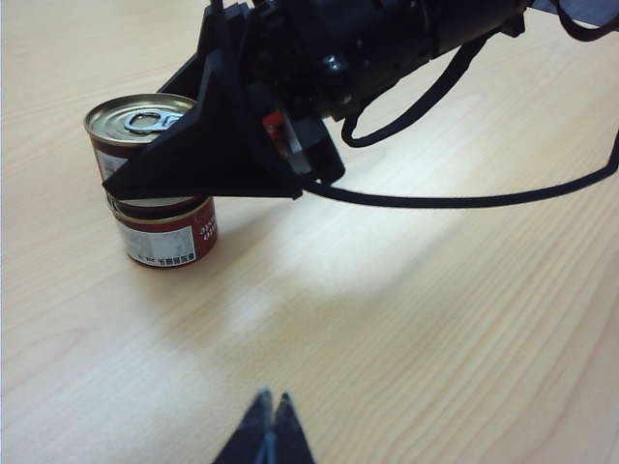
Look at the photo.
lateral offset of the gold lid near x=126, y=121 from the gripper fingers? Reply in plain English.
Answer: The off-center distance of the gold lid near x=126, y=121 from the gripper centerline is 8.5 centimetres to the left.
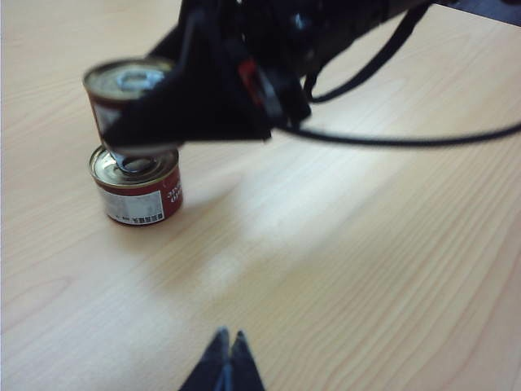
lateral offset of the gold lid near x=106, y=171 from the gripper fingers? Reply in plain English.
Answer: The off-center distance of the gold lid near x=106, y=171 from the gripper centerline is 9.2 centimetres to the left.
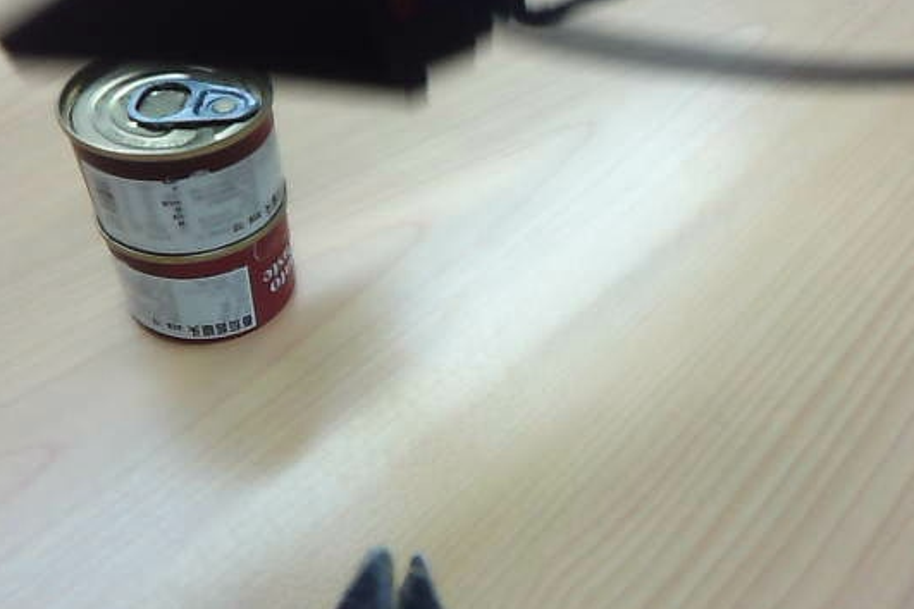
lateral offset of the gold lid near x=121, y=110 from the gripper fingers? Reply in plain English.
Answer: The off-center distance of the gold lid near x=121, y=110 from the gripper centerline is 8.8 centimetres to the left.
